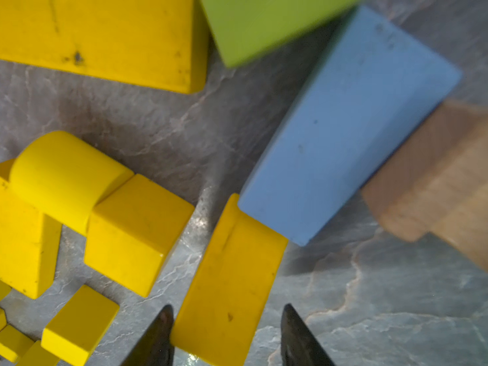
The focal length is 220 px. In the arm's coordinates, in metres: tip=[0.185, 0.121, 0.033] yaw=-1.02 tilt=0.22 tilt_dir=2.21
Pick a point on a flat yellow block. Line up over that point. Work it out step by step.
Flat yellow block: pixel (229, 285)
Where the gripper would land: (237, 274)
Offset right in the image ~ 0.003 m
Offset up in the image ~ 0.025 m (as if seen from straight overhead; perspective puts the point's pixel below the landing spot)
Image right, in the arm's axes = (cos(yaw), sin(yaw)) = (cos(-1.02), sin(-1.02)) = (0.523, -0.852)
Image up, in the arm's axes = (-sin(yaw), cos(yaw)) = (0.852, 0.523)
Move = offset right * image right + offset up * image up = 0.003 * (0.523, -0.852) + 0.025 * (0.852, 0.523) = (0.023, 0.011) m
New position = tip + move = (0.185, 0.121) + (0.023, 0.011) = (0.208, 0.132) m
Distance to move = sqrt(0.023**2 + 0.011**2) = 0.025 m
Already lined up (within 0.02 m)? 0.025 >= 0.02, so no
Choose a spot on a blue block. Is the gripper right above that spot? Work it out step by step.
Blue block: pixel (349, 124)
Where the gripper would land: (237, 274)
Offset right in the image ~ 0.032 m
Offset up in the image ~ 0.077 m
Image right, in the arm's axes = (cos(yaw), sin(yaw)) = (cos(-1.02), sin(-1.02)) = (0.523, -0.852)
Image up, in the arm's axes = (-sin(yaw), cos(yaw)) = (0.852, 0.523)
Move = offset right * image right + offset up * image up = 0.032 * (0.523, -0.852) + 0.077 * (0.852, 0.523) = (0.082, 0.013) m
New position = tip + move = (0.185, 0.121) + (0.082, 0.013) = (0.267, 0.134) m
Distance to move = sqrt(0.082**2 + 0.013**2) = 0.083 m
Lined up (within 0.02 m)? 0.083 >= 0.02, so no
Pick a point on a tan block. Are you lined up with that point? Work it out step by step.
Tan block: pixel (456, 178)
Where the gripper would land: (237, 274)
Offset right in the image ~ 0.051 m
Offset up in the image ~ 0.070 m
Image right, in the arm's axes = (cos(yaw), sin(yaw)) = (cos(-1.02), sin(-1.02)) = (0.523, -0.852)
Image up, in the arm's axes = (-sin(yaw), cos(yaw)) = (0.852, 0.523)
Move = offset right * image right + offset up * image up = 0.051 * (0.523, -0.852) + 0.070 * (0.852, 0.523) = (0.086, -0.007) m
New position = tip + move = (0.185, 0.121) + (0.086, -0.007) = (0.271, 0.114) m
Distance to move = sqrt(0.086**2 + (-0.007)**2) = 0.086 m
Lined up (within 0.02 m)? 0.086 >= 0.02, so no
